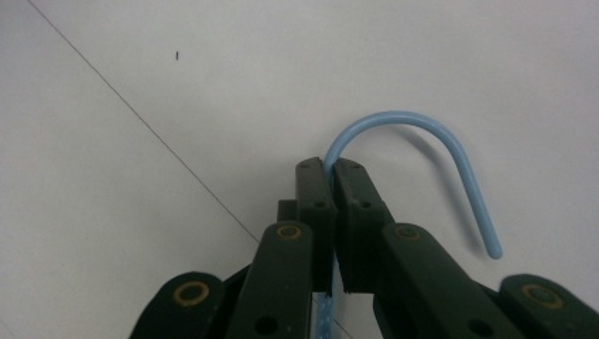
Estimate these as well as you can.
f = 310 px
The distance between the lens and the point at (284, 139) is 114 mm.
In this image, the depth of the point at (154, 36) is roughly 121 mm.
The point at (334, 322) appears at a camera distance of 107 mm.
